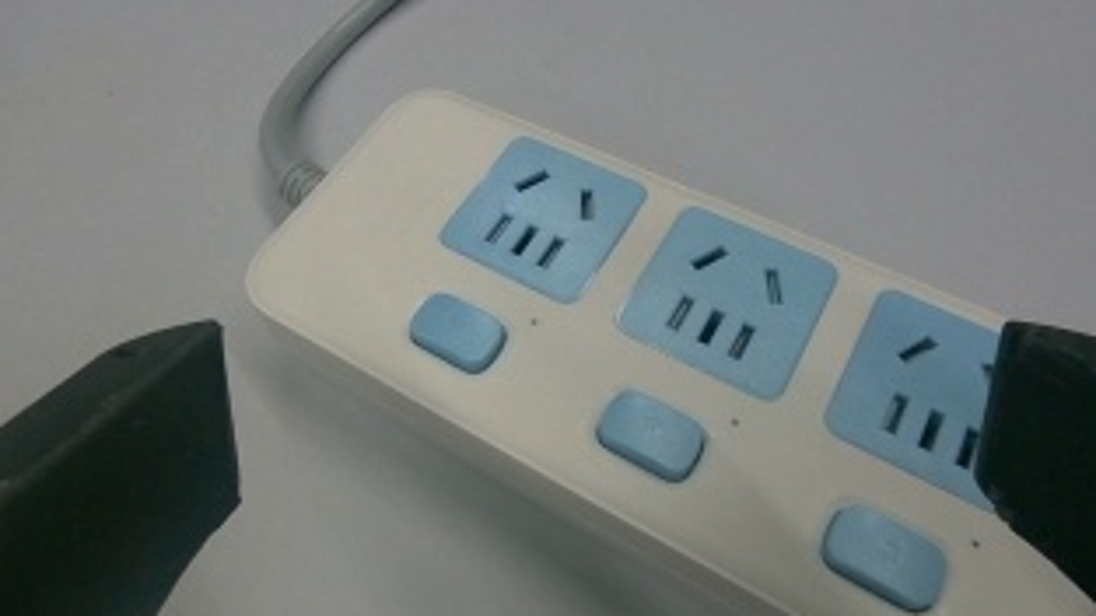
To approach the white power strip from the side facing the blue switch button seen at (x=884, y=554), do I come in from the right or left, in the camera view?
Right
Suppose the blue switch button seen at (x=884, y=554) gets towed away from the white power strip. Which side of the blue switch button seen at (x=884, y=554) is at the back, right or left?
Left
